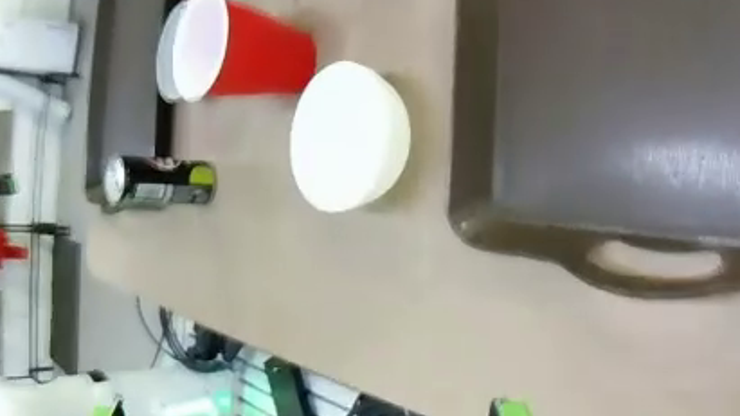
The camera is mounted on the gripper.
Before I pick it up, is the red cup located at (234,51) wider than 5 centimetres?
[1] Yes
[2] No
-> 1
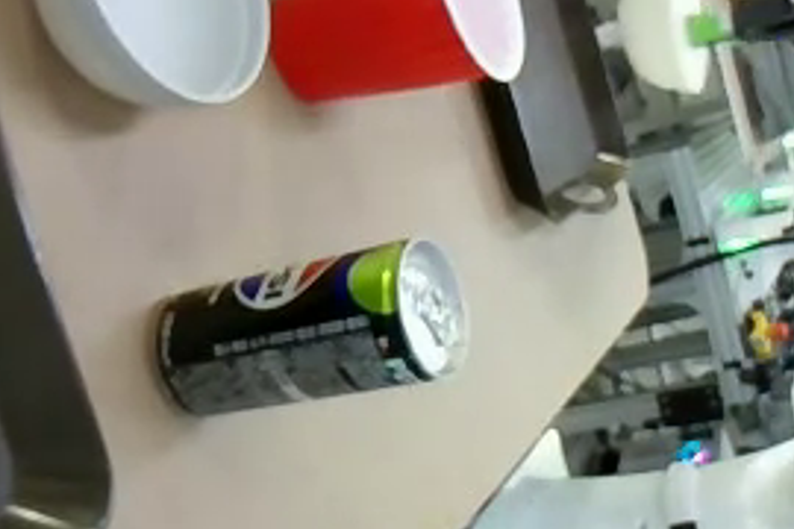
Before I pick it up, is the can located at (374,318) wider than 6 centimetres?
[1] No
[2] Yes
-> 1
